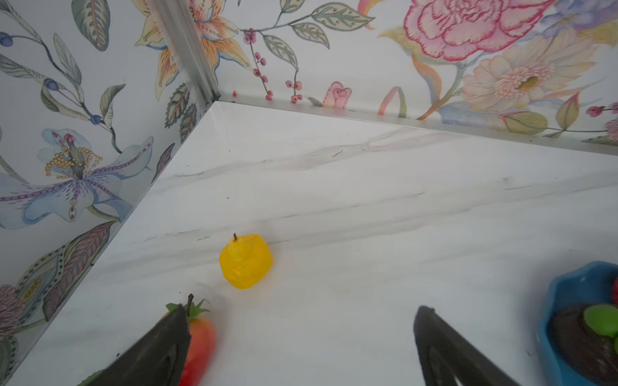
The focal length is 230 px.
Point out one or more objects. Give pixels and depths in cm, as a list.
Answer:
- strawberry (199, 342): 20.5 cm
- yellow lemon (246, 260): 23.5 cm

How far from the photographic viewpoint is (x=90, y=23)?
28.1 centimetres

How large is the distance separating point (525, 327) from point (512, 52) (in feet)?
1.03

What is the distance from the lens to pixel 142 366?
0.224ft

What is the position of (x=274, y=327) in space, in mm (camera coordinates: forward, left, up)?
(244, 37, -131)

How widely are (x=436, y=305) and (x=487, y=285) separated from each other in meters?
0.06

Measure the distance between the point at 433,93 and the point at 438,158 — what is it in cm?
10.8

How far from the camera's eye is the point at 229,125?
1.357 ft

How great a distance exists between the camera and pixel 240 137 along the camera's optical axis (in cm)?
39.6

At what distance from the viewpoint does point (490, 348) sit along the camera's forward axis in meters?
0.23

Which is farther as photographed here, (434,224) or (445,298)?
(434,224)

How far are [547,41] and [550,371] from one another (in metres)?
0.35

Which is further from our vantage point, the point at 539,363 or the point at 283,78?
the point at 283,78

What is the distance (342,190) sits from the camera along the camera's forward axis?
0.33m

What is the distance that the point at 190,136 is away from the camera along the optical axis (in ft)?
1.32

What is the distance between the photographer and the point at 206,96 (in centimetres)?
47.5

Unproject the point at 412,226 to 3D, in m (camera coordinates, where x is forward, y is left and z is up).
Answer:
(0.297, -0.130, -0.039)
